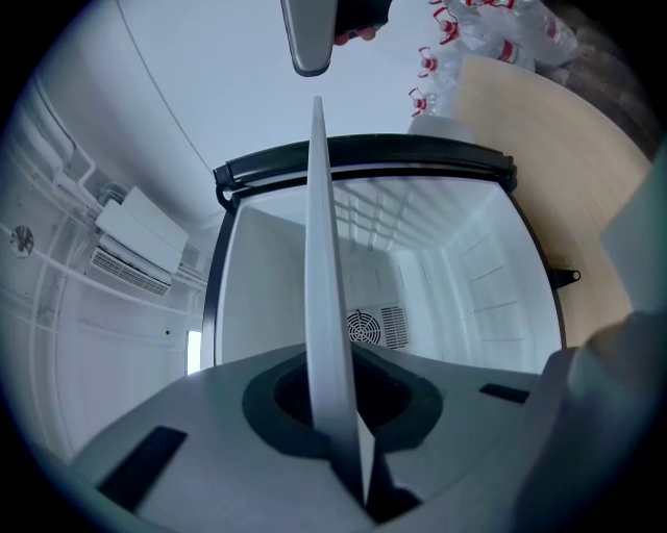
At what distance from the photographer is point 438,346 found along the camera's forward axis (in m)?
0.279

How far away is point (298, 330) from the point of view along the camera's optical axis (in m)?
0.298

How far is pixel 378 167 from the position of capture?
0.188 metres

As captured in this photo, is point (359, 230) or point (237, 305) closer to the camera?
point (237, 305)

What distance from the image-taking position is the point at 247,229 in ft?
0.649

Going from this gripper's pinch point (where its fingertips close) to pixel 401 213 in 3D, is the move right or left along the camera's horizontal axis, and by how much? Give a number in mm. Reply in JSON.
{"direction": "right", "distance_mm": 103}

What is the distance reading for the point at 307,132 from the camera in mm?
1068

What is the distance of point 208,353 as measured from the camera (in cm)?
12.0

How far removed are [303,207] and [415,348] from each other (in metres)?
0.342

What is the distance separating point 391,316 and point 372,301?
52mm

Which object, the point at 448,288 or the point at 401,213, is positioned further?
the point at 448,288

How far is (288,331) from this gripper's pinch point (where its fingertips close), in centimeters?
18.6

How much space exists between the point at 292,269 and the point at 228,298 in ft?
0.605

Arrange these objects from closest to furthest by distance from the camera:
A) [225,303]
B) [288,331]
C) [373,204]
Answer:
1. [225,303]
2. [373,204]
3. [288,331]

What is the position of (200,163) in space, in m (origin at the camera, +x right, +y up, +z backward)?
(-1.295, 0.954, -1.093)

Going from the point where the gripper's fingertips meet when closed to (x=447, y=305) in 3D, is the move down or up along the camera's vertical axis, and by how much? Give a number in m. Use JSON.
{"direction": "down", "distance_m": 0.045}

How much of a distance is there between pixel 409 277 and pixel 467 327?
179mm

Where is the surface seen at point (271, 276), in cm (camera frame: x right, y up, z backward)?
(-10.2, -2.3, -24.4)

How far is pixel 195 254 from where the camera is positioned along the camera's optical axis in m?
1.997

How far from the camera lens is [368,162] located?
0.587ft

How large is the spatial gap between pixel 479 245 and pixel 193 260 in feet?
9.809

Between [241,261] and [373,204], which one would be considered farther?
[373,204]

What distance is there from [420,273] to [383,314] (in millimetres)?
131

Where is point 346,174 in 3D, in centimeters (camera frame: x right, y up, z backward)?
(1.6, 11.6, -19.2)

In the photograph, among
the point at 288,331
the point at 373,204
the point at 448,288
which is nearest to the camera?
the point at 373,204

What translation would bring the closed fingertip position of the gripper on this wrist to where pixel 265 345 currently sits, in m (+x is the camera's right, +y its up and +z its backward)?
(-0.101, -0.058, -0.077)

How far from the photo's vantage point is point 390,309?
31.8 cm
